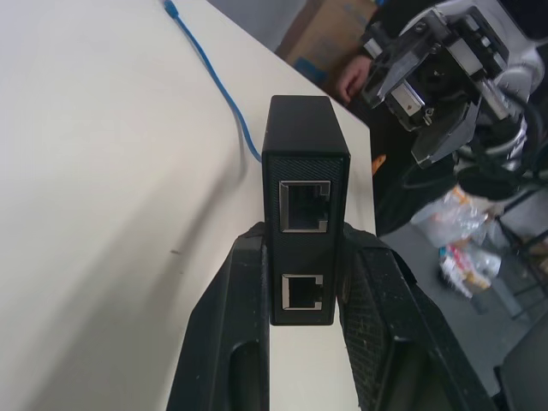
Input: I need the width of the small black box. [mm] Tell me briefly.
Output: Just about 19 mm.
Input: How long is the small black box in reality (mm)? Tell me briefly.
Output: Looks like 69 mm.
